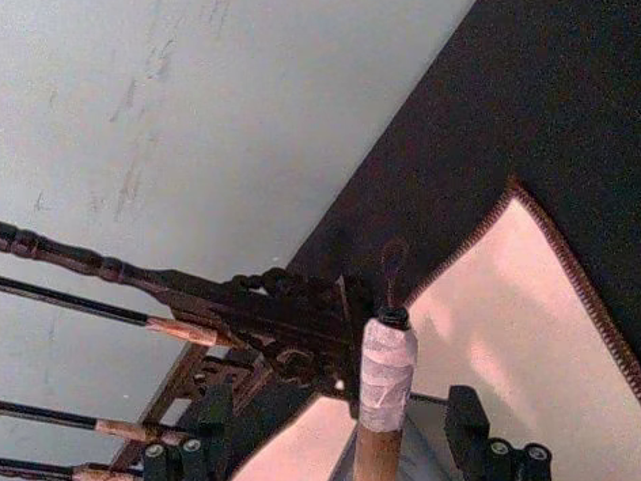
From where the picture was taken, the spot at pixel x=409, y=367 is about 14.3cm away.
The camera is separated from the spot at pixel x=325, y=272 by 42.6cm.
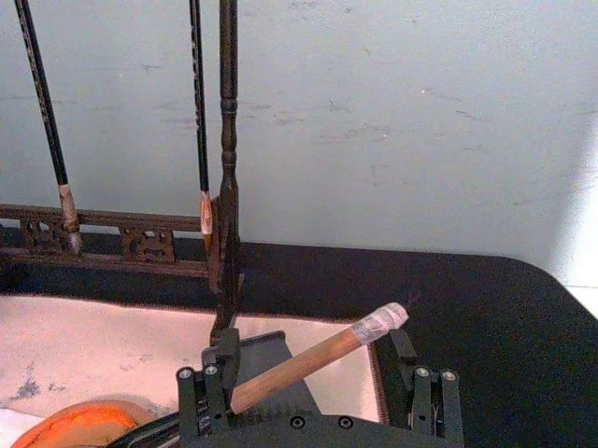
From where the picture was taken, the spot at pixel x=371, y=381 is about 29.8cm away.
The camera is separated from the spot at pixel x=569, y=47 by 38.6cm.
